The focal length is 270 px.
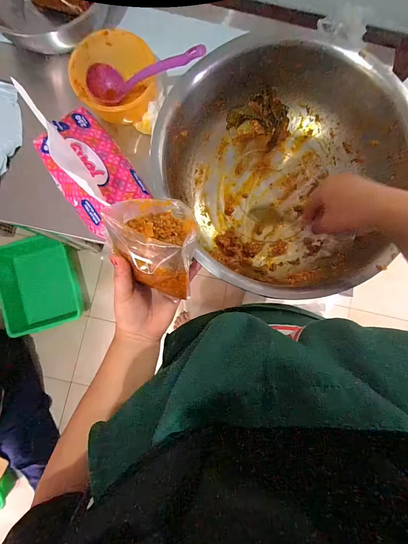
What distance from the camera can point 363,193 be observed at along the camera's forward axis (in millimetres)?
303

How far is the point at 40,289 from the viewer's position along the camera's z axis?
4.085 feet

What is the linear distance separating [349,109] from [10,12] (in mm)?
637

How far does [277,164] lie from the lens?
1.663 ft

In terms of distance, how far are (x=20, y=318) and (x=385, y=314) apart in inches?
63.16

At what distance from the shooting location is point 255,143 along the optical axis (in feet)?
1.656

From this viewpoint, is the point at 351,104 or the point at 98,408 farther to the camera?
the point at 351,104

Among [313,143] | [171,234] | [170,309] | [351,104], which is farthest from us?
[313,143]

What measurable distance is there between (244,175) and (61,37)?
1.424ft

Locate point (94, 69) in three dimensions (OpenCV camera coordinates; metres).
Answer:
(-0.189, -0.349, 0.462)

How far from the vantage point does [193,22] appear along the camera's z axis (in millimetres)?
497

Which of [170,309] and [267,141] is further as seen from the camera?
[267,141]

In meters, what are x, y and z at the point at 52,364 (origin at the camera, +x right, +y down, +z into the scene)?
(-0.704, 0.429, 1.243)

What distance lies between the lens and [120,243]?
0.892ft

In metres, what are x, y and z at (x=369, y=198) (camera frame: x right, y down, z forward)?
(0.186, -0.082, 0.301)

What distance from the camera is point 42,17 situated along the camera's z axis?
21.17 inches

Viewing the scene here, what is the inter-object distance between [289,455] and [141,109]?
0.528 metres

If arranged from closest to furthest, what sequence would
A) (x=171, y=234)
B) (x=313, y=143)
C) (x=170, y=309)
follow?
(x=171, y=234) < (x=170, y=309) < (x=313, y=143)

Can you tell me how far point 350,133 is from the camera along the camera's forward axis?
0.470 meters

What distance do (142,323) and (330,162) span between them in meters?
0.448

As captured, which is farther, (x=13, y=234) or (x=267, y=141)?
(x=13, y=234)

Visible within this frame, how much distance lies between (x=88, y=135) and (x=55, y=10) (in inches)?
12.06

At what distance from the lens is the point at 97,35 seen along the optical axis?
436mm
